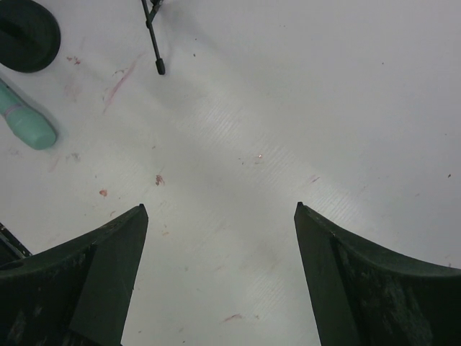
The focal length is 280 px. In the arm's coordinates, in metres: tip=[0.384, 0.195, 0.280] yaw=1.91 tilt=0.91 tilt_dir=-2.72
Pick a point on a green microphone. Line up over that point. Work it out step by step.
Green microphone: at (27, 124)
Going straight down, the gripper lands at: (248, 193)
Error right in the image ≈ -0.319 m
Error up in the image ≈ 0.104 m
Image right, in the arm's axes = (cos(yaw), sin(yaw)) = (cos(1.91), sin(1.91)) = (-0.333, 0.943)
Image up, in the arm's axes = (-sin(yaw), cos(yaw)) = (-0.943, -0.333)
Move = error right × image right + error up × image up = -0.319 × (-0.333, 0.943) + 0.104 × (-0.943, -0.333) = (0.008, -0.335) m
Target = tip + move = (0.384, 0.195) + (0.008, -0.335) = (0.392, -0.140) m
Length of the move = √(0.008² + (-0.335)²) = 0.335 m
Lined up before the move (within 0.02 m)? 0.335 ≥ 0.02, so no
